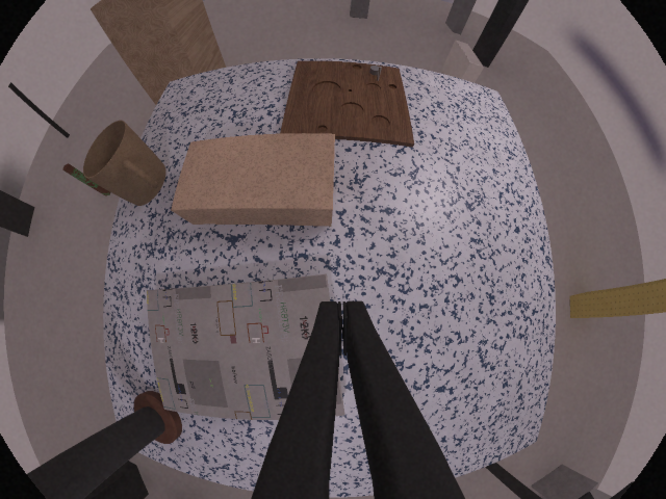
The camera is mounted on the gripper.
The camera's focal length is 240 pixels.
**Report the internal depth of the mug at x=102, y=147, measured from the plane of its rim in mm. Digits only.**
117

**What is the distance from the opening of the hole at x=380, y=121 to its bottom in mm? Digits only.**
4

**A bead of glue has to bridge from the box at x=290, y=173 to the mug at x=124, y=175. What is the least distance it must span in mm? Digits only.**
56

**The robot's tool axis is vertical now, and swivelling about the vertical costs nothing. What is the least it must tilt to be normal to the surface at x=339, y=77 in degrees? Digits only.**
1

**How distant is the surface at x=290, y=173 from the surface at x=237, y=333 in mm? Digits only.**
191

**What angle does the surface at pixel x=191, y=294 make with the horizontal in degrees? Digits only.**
0

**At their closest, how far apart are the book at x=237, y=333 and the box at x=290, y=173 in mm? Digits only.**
65

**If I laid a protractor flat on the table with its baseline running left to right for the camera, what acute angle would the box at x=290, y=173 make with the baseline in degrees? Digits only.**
2

